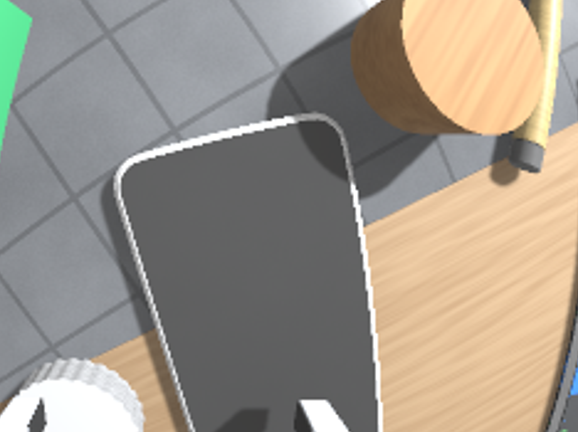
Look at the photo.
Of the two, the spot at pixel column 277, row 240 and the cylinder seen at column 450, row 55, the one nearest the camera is the cylinder seen at column 450, row 55.
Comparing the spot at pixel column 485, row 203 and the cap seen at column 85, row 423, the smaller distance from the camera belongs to the cap seen at column 85, row 423.
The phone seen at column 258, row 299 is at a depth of 14cm.
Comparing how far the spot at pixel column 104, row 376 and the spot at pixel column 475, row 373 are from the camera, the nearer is the spot at pixel column 104, row 376.
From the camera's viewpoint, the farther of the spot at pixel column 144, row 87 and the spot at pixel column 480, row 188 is the spot at pixel column 480, row 188.
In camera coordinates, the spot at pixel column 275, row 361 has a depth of 14cm.
